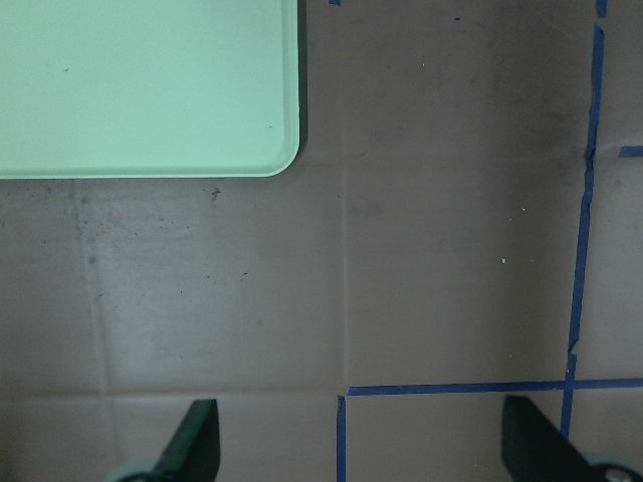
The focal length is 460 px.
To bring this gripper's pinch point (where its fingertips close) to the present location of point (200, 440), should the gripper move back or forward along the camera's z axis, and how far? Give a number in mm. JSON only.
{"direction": "back", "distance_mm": 35}

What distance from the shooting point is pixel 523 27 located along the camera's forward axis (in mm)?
416

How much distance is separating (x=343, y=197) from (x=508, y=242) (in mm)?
169

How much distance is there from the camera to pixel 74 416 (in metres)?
0.488

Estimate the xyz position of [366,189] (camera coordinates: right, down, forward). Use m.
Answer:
(0.037, -0.046, 0.443)

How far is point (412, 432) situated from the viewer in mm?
496

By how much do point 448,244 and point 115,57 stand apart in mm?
353

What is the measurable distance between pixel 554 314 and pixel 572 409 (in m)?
0.112

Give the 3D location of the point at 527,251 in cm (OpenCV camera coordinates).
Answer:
(19.7, 1.4, 45.8)

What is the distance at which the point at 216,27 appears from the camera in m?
0.411

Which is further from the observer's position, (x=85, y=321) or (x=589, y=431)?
(x=589, y=431)

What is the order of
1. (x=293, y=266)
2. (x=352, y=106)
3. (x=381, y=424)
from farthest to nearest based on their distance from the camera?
(x=381, y=424) → (x=293, y=266) → (x=352, y=106)

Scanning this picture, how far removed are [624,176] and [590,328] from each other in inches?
6.17

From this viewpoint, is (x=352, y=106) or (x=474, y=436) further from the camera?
(x=474, y=436)

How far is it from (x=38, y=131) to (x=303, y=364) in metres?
0.336

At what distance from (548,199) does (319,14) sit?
27.4cm

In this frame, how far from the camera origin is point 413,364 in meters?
0.480

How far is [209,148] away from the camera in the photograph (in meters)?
0.432

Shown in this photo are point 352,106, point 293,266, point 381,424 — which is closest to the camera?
point 352,106

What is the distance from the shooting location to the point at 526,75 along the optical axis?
0.424m

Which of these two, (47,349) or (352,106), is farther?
(47,349)

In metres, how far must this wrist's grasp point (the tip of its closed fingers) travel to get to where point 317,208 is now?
0.300

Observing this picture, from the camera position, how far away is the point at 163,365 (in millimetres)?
477

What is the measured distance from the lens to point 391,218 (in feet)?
1.473

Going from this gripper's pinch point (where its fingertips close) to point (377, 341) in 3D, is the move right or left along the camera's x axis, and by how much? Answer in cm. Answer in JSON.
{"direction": "right", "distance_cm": 4.0}

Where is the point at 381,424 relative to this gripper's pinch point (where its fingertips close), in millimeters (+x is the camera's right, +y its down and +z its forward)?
(46, 138, 334)

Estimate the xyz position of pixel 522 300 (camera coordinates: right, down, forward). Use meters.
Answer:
(0.197, 0.064, 0.468)
